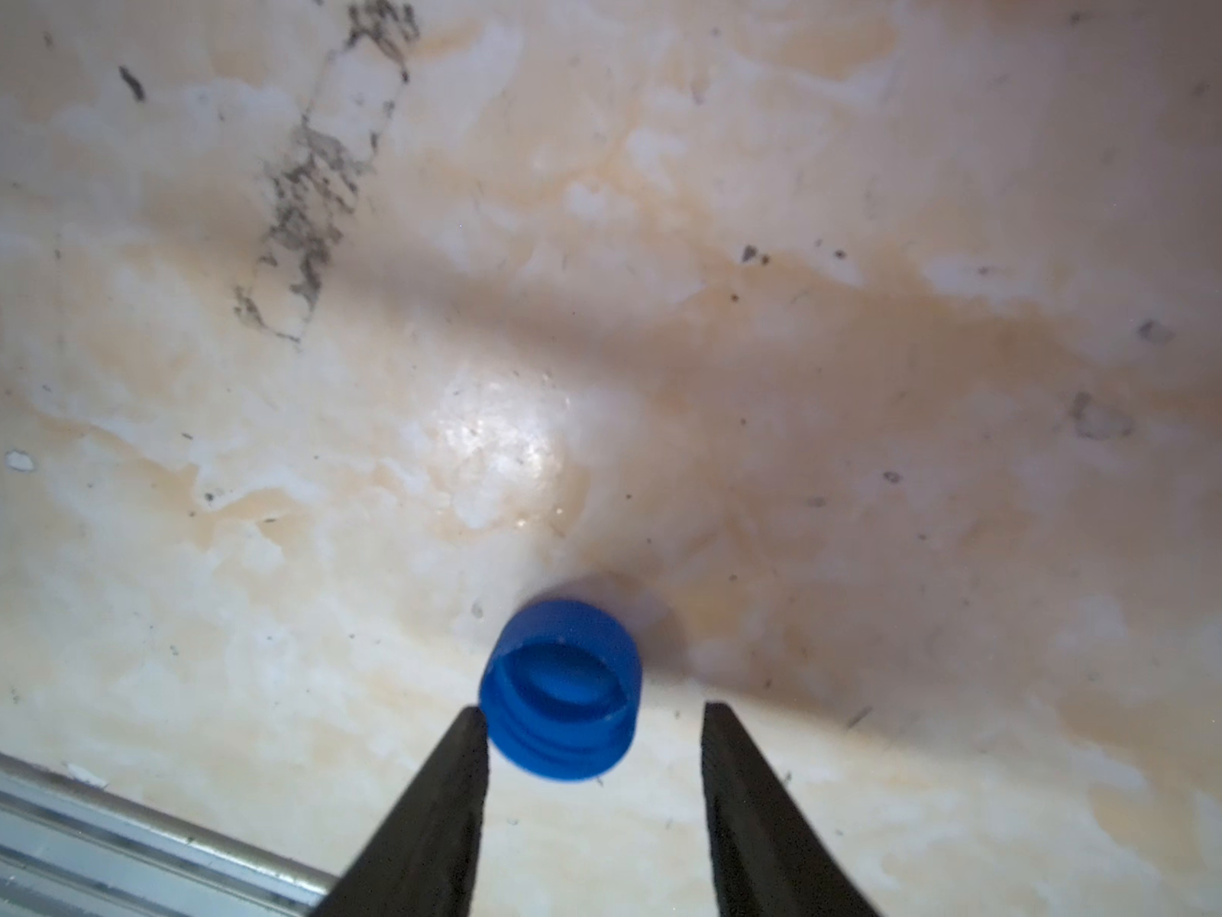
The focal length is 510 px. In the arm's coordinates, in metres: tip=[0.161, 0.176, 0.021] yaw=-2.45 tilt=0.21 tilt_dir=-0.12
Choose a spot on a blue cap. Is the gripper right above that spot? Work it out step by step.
Blue cap: at (562, 673)
Going straight down, the gripper lands at: (605, 706)
Error right in the image ≈ -0.009 m
Error up in the image ≈ 0.003 m
Image right, in the arm's axes = (cos(yaw), sin(yaw)) = (cos(-2.45), sin(-2.45)) = (-0.770, -0.638)
Image up, in the arm's axes = (-sin(yaw), cos(yaw)) = (0.638, -0.770)
Move = error right · image right + error up · image up = -0.009 · (-0.770, -0.638) + 0.003 · (0.638, -0.770) = (0.009, 0.003) m
Target = tip + move = (0.161, 0.176) + (0.009, 0.003) = (0.170, 0.179) m
Length of the move = √(0.009² + 0.003²) = 0.009 m
Lined up (within 0.02 m)? 0.009 < 0.02, so yes
